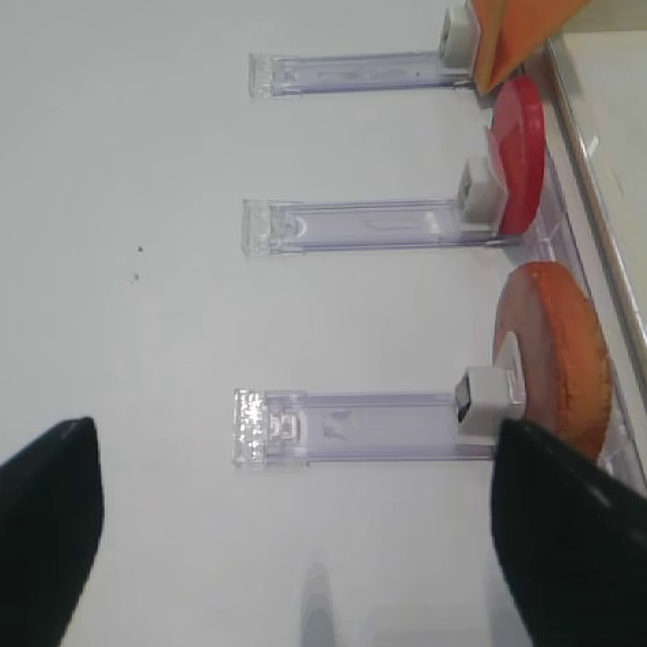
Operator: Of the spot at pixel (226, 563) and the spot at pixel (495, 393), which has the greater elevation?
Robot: spot at pixel (495, 393)
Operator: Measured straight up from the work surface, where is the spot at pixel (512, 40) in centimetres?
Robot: 3.8
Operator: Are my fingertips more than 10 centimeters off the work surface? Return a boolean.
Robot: True
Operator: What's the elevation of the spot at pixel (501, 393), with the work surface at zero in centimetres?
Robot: 4.4
